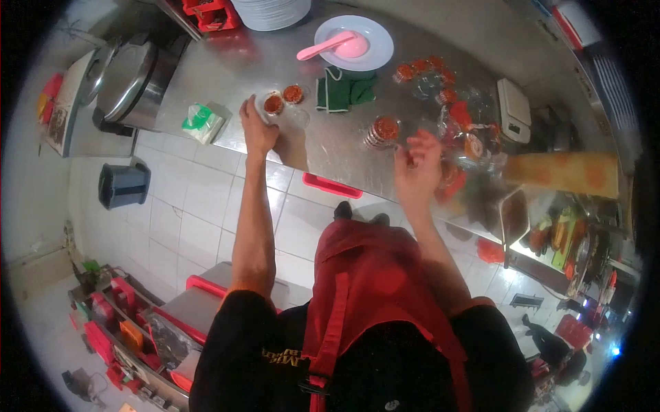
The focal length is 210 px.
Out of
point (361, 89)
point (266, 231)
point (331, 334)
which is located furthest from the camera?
point (361, 89)

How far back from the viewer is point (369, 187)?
0.544m

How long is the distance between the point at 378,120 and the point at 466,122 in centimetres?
34.3

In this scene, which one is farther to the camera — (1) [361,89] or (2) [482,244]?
(2) [482,244]

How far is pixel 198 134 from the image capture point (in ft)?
1.624

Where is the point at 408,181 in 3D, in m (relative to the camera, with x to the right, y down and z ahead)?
(0.134, -0.042, 0.325)

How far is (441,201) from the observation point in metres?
0.556

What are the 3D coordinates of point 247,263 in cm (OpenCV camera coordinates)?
(-13.6, 9.8, 34.2)

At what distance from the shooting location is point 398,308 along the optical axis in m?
0.259

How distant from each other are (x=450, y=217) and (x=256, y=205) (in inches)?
21.25

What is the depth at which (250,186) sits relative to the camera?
391mm

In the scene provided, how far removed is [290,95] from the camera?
49.4cm

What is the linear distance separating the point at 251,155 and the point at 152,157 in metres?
1.681

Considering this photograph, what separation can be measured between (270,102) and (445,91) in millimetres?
505

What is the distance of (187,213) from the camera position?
1.458 m

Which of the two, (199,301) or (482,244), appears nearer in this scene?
(199,301)

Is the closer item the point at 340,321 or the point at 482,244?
the point at 340,321

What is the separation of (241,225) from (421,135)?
1.182ft

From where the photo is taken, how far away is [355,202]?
1431 millimetres

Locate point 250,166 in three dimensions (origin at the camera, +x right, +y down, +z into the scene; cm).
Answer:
(-15.0, -8.0, 40.2)

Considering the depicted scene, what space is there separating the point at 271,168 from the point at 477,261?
2051mm

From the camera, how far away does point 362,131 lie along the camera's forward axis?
529 millimetres

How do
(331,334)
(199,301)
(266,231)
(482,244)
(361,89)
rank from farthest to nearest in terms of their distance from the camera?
(482,244) > (199,301) > (361,89) > (266,231) > (331,334)
